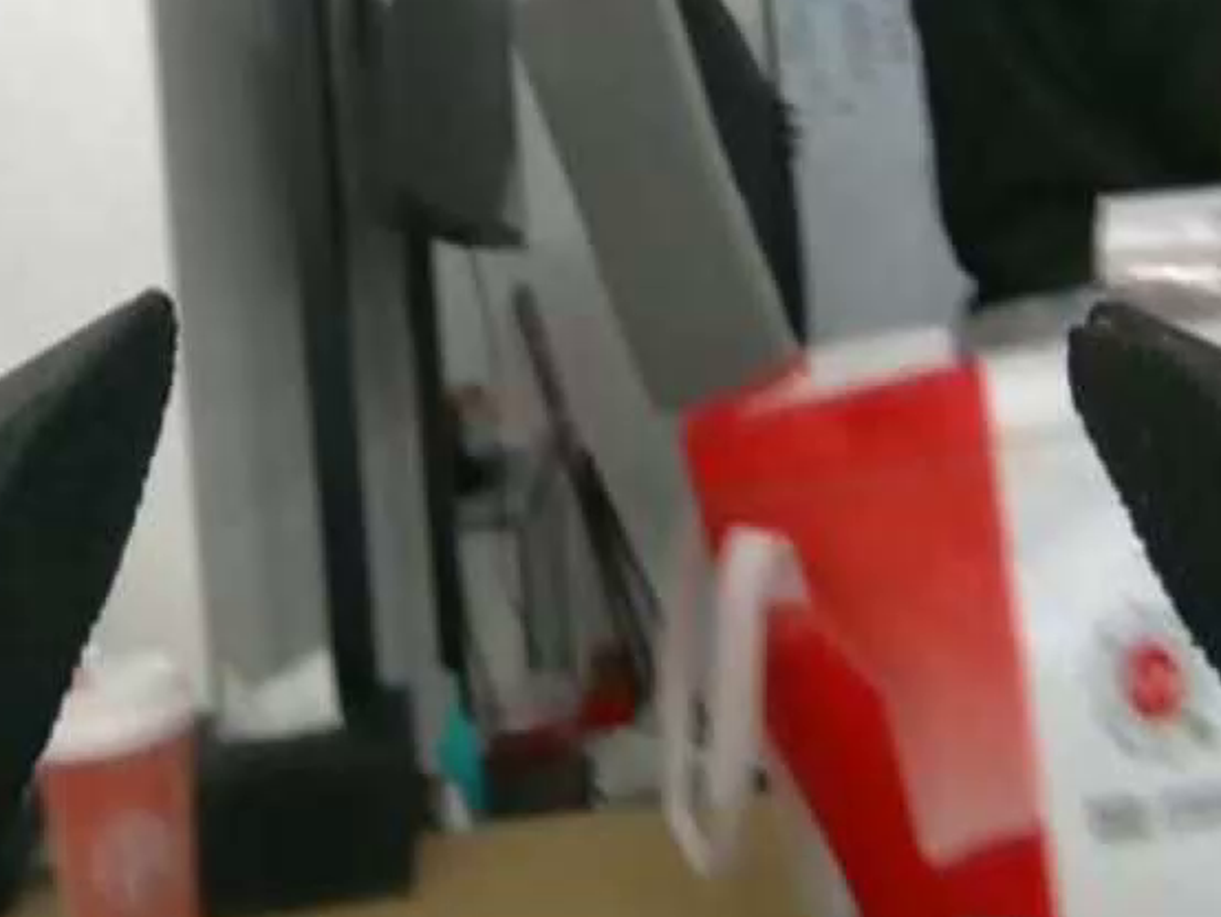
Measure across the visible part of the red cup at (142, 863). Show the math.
Physical span ≈ 7.1 cm
Opposite edges: (55, 865), (194, 862)
Span in the image = √((194 - 55)² + (865 - 862)²) = 139 px
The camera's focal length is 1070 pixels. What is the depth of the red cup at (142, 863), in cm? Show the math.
Distance from the camera = focal length × physical span / span in the image = 1070 × 7.1 / 139 = 54.7 cm
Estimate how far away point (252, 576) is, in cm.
100.6
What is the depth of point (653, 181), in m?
1.890
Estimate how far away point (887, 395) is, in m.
0.413
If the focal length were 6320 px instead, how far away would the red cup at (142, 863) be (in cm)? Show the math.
Distance from the camera = focal length × physical span / span in the image = 6320 × 7.1 / 139 = 322.8 cm
